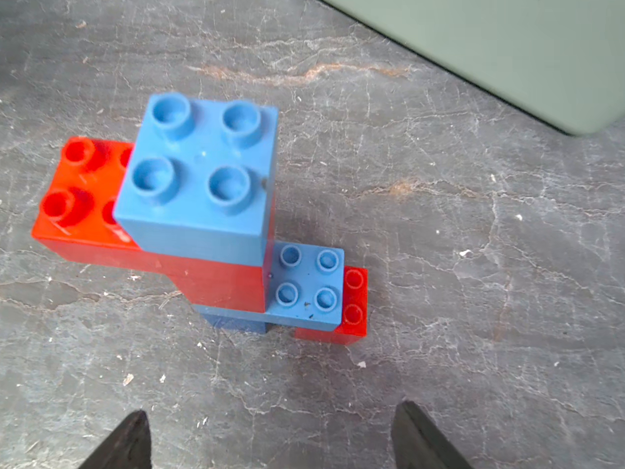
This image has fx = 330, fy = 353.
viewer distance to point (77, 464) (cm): 15.1
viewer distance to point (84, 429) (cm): 15.7
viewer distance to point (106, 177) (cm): 9.1
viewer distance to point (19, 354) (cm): 16.6
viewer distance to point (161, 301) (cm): 18.8
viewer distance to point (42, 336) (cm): 17.1
